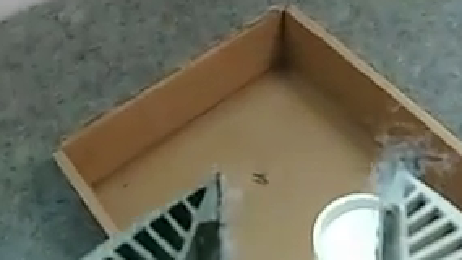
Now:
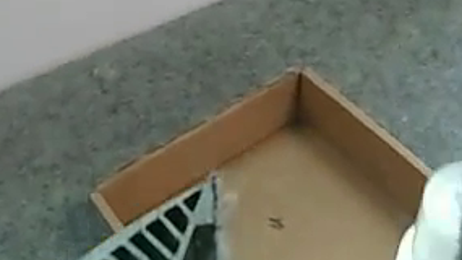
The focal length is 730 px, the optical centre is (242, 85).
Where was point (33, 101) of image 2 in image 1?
out of view
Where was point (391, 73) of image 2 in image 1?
[384, 9]
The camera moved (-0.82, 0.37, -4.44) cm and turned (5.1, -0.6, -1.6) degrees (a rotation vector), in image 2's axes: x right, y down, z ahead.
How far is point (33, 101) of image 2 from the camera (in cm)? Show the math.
In image 1: out of view, so can't triangulate
Depth by eye ≈ 52.4 cm
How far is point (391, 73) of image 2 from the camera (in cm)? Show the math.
In image 1: (384, 9)
Lens distortion: small
Corrected for the turn = (384, 9) rotated by (-5.1, 0.6, 1.6) degrees = (392, 78)
Shift in y = 78 − 73 = 5 px, too small to triangulate
Depth by eye ≈ 51.2 cm
